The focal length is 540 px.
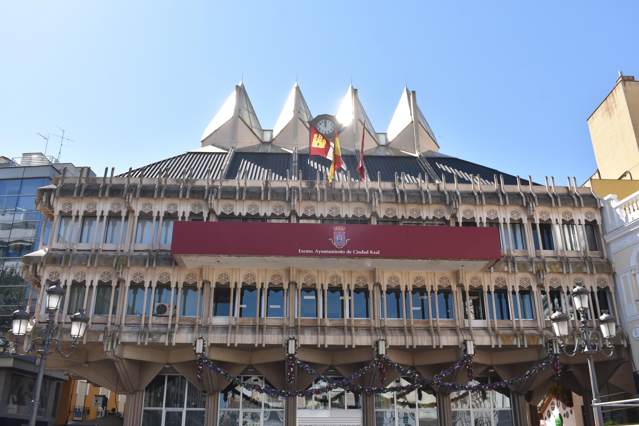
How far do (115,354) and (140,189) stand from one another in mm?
8276

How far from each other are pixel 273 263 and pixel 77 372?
1119cm

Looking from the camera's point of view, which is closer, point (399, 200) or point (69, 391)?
point (399, 200)

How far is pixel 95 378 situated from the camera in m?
27.1

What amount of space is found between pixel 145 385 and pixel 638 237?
25.1 meters

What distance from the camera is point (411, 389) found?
25922mm

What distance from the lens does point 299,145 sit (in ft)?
125

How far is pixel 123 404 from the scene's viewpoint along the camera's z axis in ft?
172

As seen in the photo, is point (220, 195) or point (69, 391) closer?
point (220, 195)

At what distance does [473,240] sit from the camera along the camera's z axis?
2562 cm

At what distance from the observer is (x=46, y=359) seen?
2592cm

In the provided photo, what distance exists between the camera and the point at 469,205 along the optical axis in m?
28.5

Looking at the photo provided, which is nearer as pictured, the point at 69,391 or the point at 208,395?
the point at 208,395

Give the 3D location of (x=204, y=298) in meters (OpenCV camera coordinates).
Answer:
(-5.57, 4.14, 26.16)

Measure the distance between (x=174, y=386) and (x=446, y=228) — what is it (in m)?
16.0

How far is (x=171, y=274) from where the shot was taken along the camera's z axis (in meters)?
26.4

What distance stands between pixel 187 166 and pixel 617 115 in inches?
1082

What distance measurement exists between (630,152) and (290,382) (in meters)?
25.5

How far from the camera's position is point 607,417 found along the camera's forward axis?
24812 millimetres

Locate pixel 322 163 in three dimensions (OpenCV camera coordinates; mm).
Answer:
(168, -3180, 34500)

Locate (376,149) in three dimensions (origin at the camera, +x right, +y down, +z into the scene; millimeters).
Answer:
(4052, -4474, 38188)
